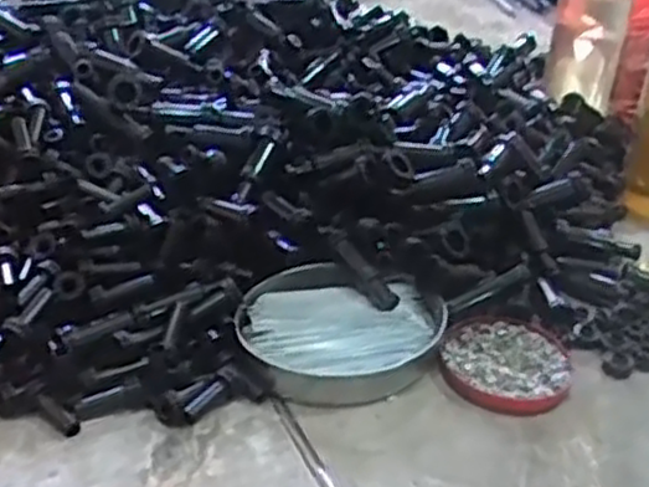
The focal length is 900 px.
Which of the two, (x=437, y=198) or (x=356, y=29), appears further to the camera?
(x=356, y=29)

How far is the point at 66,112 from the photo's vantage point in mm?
639

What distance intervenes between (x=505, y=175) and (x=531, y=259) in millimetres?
64

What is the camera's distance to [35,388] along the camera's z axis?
506 millimetres

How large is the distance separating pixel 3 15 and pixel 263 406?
0.416 meters

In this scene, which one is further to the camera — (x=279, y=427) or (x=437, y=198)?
(x=437, y=198)

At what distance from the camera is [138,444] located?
1.612ft

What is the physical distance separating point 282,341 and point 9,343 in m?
0.160

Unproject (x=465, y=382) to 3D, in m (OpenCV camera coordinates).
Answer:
(0.086, 0.085, 0.548)

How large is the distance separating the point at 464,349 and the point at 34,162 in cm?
30.9

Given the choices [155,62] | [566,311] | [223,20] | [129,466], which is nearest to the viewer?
[129,466]

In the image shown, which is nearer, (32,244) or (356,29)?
(32,244)

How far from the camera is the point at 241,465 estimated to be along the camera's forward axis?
1.592ft

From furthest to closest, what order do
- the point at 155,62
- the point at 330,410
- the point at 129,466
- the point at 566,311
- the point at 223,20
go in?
the point at 223,20, the point at 155,62, the point at 566,311, the point at 330,410, the point at 129,466

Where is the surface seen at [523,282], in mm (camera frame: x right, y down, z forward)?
(134, 26, 605)

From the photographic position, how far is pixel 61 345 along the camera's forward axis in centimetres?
51.0

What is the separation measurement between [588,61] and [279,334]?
46.1 centimetres

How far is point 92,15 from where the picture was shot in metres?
0.738

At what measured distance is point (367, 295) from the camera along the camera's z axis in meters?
0.589

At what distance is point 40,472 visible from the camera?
47.0 cm

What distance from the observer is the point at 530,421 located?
1.738 feet

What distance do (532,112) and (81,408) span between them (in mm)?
469

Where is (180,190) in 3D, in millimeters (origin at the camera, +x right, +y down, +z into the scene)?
(-97, -35, 604)
